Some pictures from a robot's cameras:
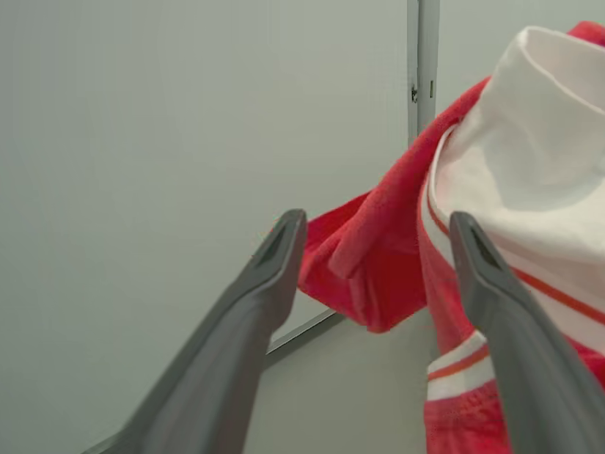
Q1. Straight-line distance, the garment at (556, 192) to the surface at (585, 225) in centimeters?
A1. 1.5 cm

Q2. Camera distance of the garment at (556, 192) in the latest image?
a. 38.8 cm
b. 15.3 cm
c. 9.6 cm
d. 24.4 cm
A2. c

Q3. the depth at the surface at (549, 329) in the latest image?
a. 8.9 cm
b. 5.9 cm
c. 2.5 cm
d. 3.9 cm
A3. b

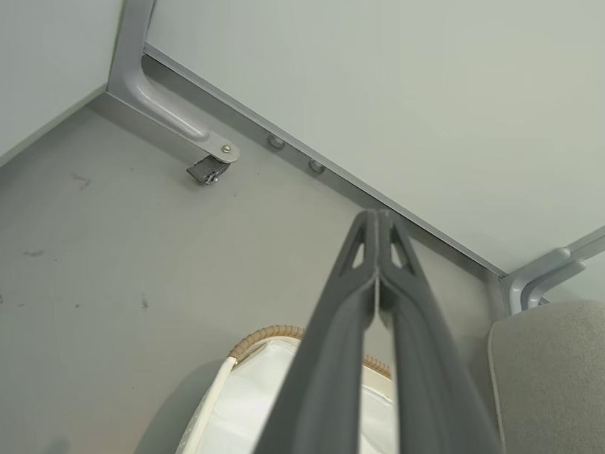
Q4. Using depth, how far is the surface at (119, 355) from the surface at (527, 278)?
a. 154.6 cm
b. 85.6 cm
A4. b

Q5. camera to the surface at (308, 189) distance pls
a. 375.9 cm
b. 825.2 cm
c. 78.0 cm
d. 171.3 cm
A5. c

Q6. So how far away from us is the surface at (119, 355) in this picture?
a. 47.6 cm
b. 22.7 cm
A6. a

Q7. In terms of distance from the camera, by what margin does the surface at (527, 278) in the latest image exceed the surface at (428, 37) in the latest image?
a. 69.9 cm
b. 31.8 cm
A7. b

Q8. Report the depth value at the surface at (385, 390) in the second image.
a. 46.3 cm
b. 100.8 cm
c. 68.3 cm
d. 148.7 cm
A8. a

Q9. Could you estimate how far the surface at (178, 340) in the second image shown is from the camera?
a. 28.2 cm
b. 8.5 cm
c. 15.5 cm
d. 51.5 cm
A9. d

